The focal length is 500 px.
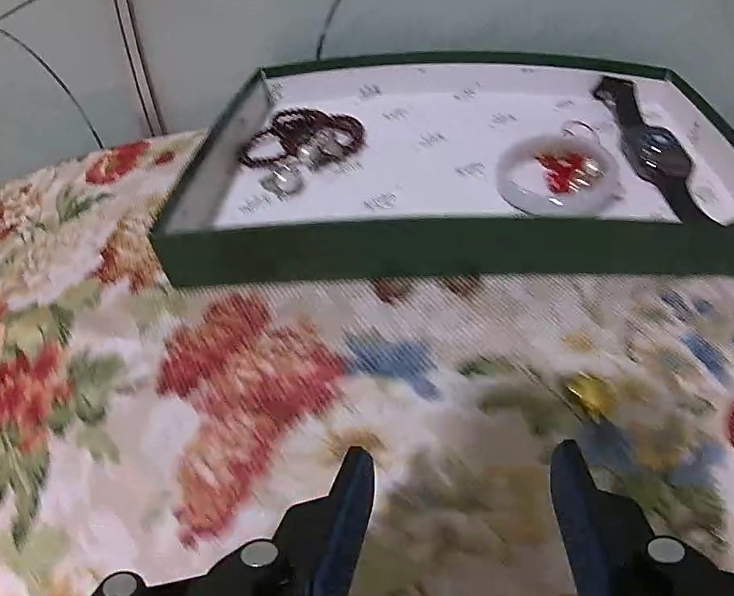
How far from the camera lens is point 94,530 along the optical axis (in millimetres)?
152

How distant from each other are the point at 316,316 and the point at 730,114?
16.04 inches

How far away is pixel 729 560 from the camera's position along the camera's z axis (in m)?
0.113

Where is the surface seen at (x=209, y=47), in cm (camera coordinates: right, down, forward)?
(-13.6, -20.2, 35.1)

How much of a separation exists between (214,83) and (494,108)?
0.755 ft

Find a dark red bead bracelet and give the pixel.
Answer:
(307, 132)

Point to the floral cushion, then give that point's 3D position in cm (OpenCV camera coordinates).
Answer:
(55, 376), at (-15.8, 3.4, 20.7)

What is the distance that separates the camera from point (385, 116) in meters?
0.328

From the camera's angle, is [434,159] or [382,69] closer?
[434,159]

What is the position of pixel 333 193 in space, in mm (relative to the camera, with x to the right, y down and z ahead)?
(-19, -57, 269)

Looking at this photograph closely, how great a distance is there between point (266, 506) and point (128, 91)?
0.383 metres

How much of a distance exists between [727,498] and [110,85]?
1.672ft

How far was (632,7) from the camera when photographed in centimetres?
29.2

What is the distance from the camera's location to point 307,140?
28.9 centimetres

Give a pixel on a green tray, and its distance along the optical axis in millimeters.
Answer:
[474,250], 202 millimeters

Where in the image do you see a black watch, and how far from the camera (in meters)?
(654,154), 0.249 meters

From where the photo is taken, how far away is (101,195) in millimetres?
319

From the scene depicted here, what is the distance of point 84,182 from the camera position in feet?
1.116

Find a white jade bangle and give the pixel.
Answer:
[556, 173]

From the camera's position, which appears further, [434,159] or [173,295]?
[434,159]

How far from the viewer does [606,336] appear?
0.604 ft

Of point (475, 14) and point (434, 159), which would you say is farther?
point (475, 14)
